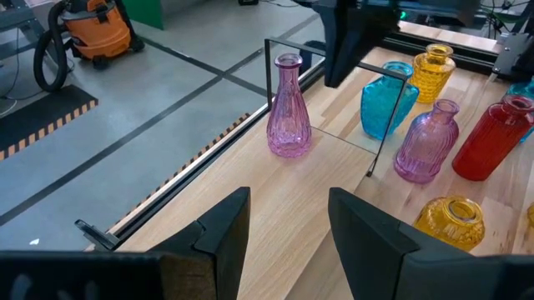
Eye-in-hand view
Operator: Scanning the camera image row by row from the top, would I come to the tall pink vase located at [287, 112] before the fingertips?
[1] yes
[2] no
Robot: [1] yes
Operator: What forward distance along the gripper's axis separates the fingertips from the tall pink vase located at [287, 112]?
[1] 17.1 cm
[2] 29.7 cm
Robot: [2] 29.7 cm
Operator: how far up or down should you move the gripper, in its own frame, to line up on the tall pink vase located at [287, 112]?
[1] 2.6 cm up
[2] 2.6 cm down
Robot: [2] 2.6 cm down
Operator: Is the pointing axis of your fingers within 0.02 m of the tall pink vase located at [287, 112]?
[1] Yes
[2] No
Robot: [2] No
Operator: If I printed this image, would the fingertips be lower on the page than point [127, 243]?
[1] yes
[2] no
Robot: [2] no
